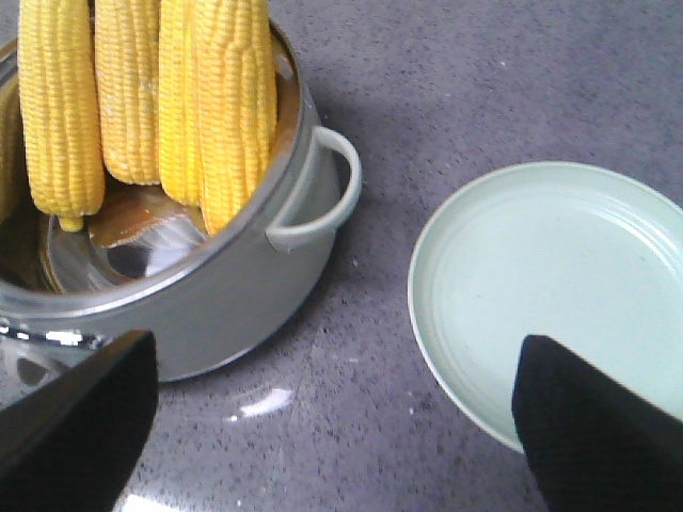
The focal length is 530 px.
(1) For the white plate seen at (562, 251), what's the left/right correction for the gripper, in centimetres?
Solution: 15.4 right
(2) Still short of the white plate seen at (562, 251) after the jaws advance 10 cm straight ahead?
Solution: yes
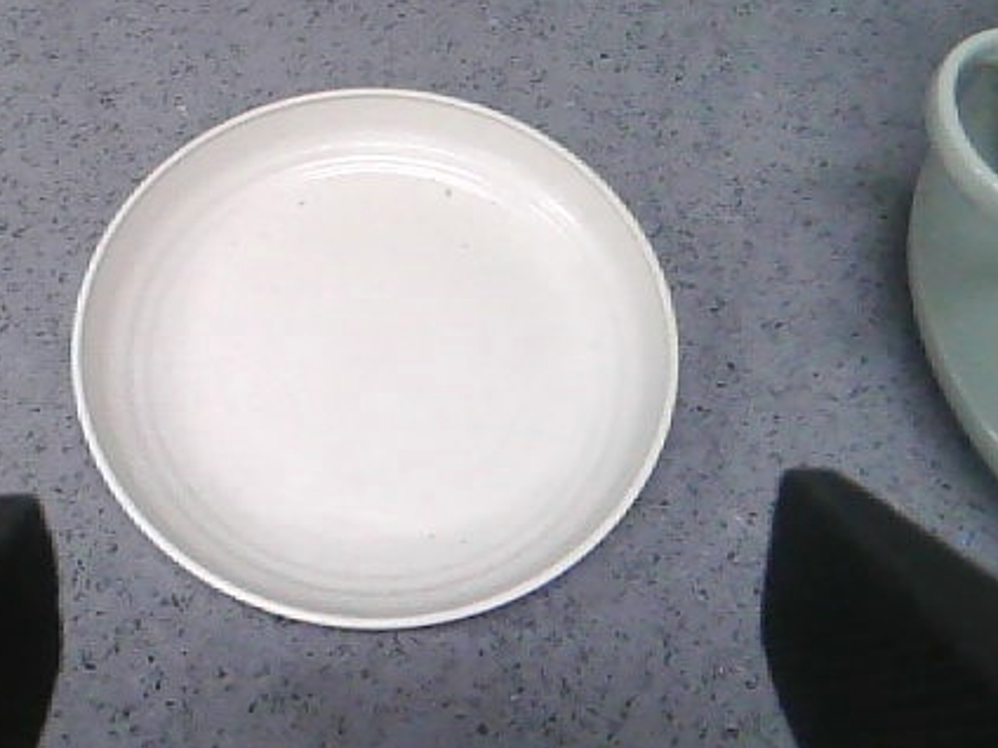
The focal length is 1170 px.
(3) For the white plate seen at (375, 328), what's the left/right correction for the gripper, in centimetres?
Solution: 0.8 left
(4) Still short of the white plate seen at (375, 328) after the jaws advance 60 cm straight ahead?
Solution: no
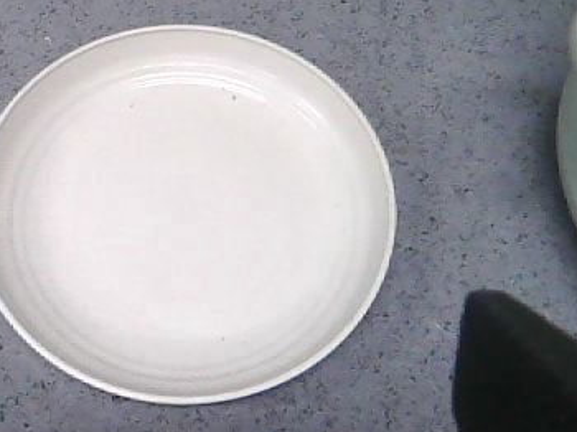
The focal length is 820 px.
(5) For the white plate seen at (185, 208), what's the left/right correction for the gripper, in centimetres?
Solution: 0.6 left
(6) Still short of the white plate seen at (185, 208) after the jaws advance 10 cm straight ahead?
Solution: yes
